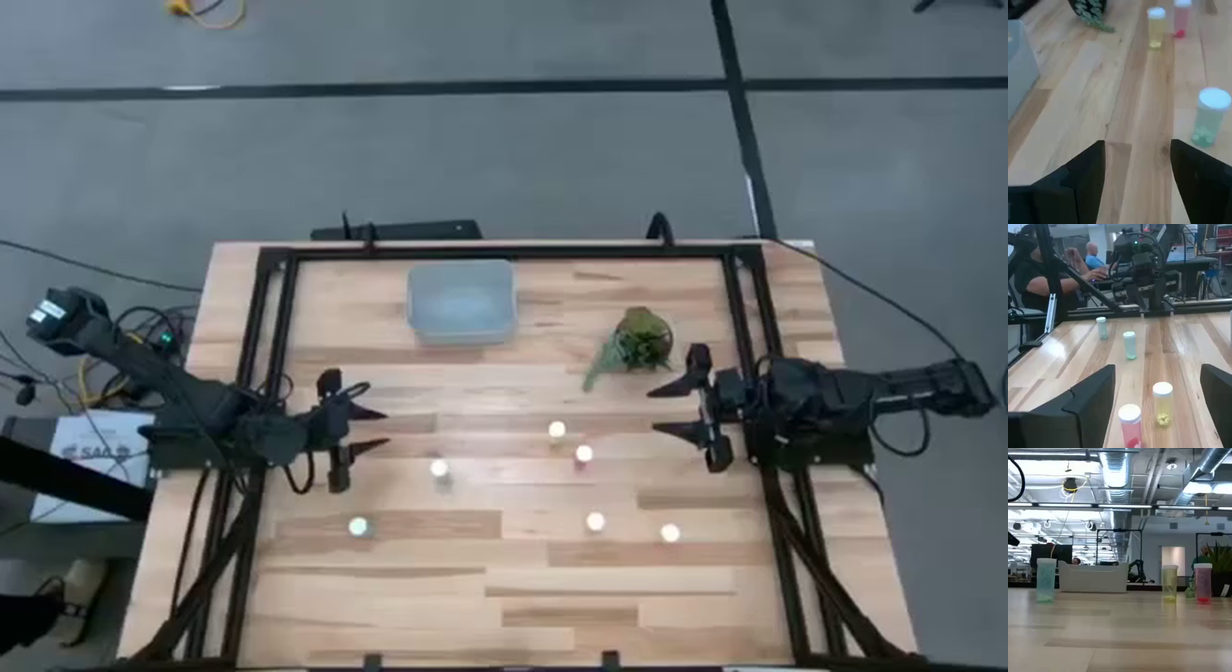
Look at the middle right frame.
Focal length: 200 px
Looking at the image, how far left or right of the fingertips is the yellow bottle seen at (1162, 404)? Roughly is fine. Answer in a sentence.
The sideways correction needed to align the end effector with the yellow bottle seen at (1162, 404) is 2 cm right.
So is the pink bottle seen at (1128, 423) left of the fingers, or right of them? Answer in a sentence.
Relative to my fingers, the pink bottle seen at (1128, 423) is on my left.
In the approach direction, what's the distance between the fingertips and the pink bottle seen at (1128, 423)? Roughly is fine. Answer in a sentence.
Moving straight along its axis, the tool tip reaches the level of the pink bottle seen at (1128, 423) after 8 cm.
How far does the hand need to go straight ahead to be even with the yellow bottle seen at (1162, 404)? Roughly is fine. Answer in a sentence.
Looking down the gripper's axis, the fingertips are behind the yellow bottle seen at (1162, 404) by 13 cm.
